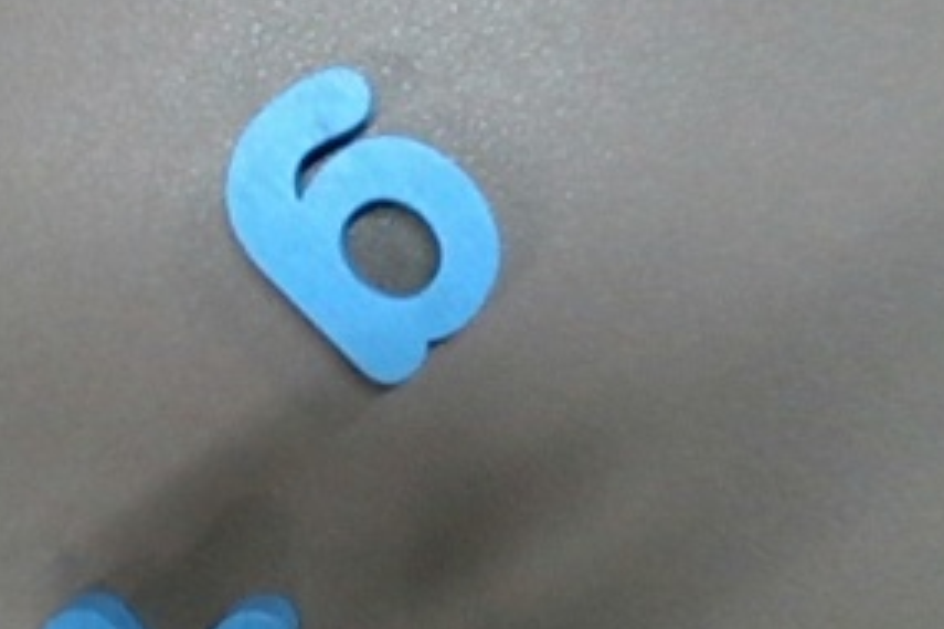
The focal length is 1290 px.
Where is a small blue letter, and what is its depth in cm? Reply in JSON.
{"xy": [289, 226], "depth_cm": 14.2}
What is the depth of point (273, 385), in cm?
15.0
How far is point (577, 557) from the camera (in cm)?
14.9
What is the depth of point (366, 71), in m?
0.15
